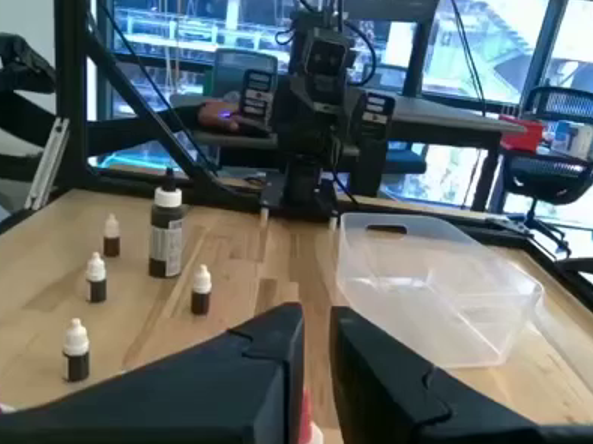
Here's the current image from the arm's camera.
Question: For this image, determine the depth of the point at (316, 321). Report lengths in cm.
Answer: About 48.1cm from the camera.

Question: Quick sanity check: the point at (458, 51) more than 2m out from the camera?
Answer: Yes.

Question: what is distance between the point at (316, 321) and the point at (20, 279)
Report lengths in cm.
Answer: Somewhere around 29.9cm.

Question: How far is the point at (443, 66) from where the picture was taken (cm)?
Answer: About 352.2cm from the camera.

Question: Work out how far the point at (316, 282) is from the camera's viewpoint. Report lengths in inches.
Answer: Maybe 22.3in.

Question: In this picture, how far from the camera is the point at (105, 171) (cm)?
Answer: 78.7cm.

